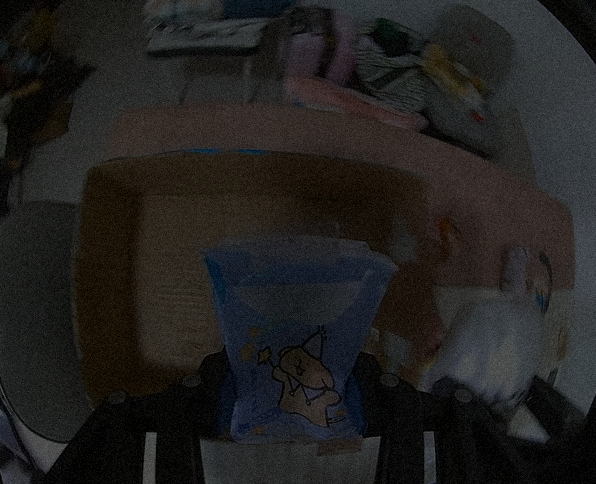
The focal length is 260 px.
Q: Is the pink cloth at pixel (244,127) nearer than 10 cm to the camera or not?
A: Nope.
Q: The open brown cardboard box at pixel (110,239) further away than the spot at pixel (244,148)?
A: Nope.
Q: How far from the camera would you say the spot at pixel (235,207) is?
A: Around 28.6 cm.
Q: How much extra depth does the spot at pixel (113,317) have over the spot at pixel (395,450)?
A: Around 17.8 cm.
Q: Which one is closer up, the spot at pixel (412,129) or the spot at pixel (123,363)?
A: The spot at pixel (123,363).
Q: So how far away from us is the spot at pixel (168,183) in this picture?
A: Around 24.9 cm.
